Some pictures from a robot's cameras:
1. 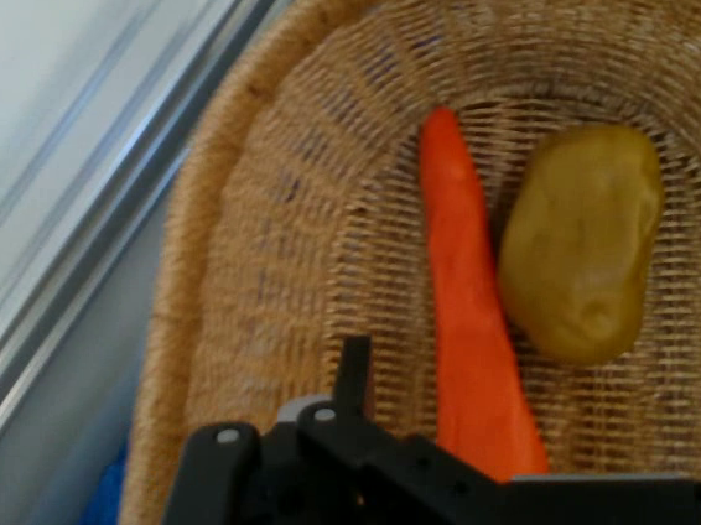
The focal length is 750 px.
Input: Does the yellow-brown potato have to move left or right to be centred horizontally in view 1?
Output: left
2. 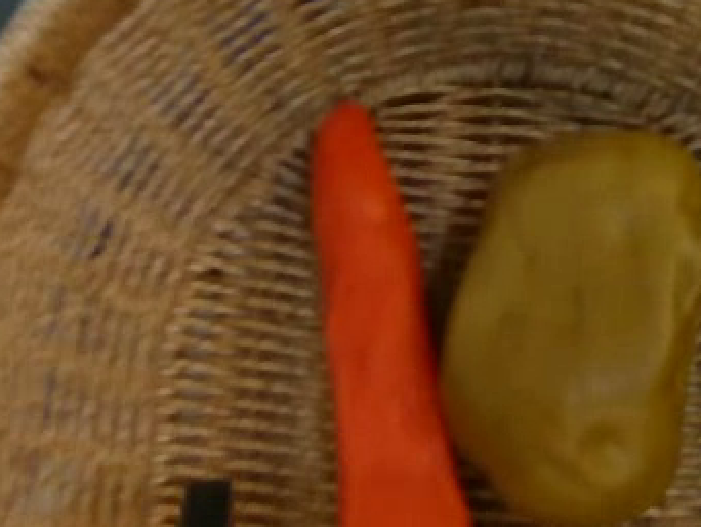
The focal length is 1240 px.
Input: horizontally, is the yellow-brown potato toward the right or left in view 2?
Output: right
